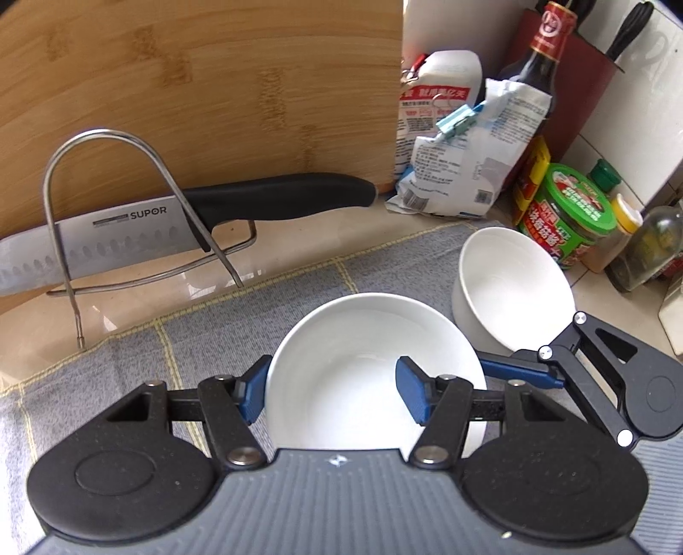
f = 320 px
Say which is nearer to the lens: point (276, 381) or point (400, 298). point (276, 381)
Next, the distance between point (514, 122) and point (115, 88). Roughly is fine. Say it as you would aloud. three hundred millimetres
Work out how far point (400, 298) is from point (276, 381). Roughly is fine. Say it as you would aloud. seventy-five millimetres
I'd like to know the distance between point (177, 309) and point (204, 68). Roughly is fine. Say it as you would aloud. one hundred sixty-six millimetres
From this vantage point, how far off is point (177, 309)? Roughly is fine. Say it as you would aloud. two hundred sixteen millimetres
